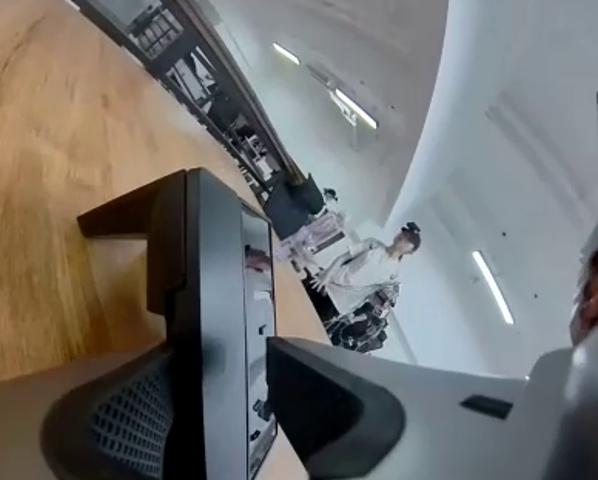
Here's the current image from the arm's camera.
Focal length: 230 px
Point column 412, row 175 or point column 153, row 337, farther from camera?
point column 412, row 175

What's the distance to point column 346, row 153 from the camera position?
493 centimeters

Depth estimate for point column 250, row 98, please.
85 centimeters

